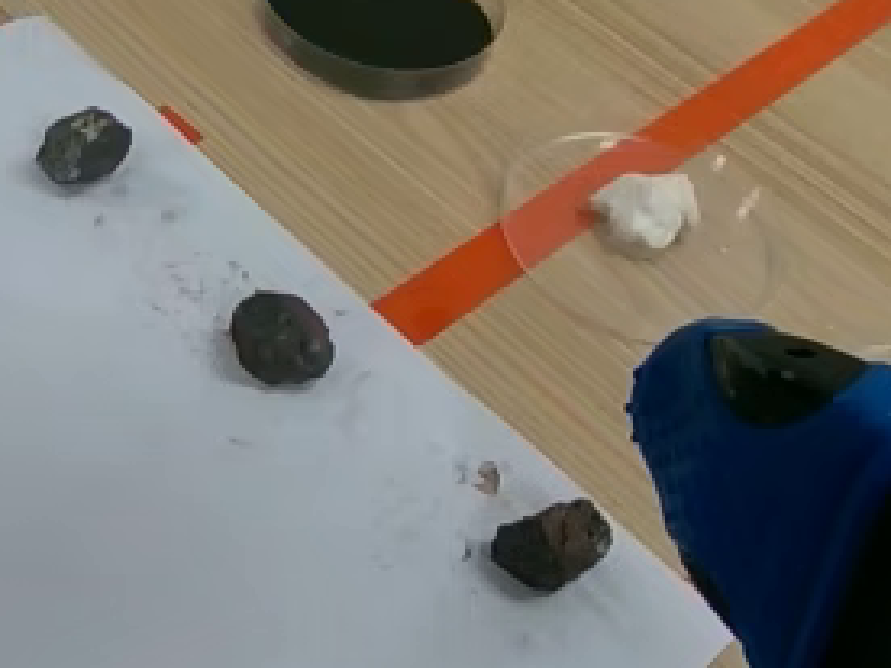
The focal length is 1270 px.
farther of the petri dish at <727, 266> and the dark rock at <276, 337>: the petri dish
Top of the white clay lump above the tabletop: 0.016 metres
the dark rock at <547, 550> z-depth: 0.311 metres
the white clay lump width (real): 0.033 metres
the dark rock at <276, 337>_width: 0.024 metres
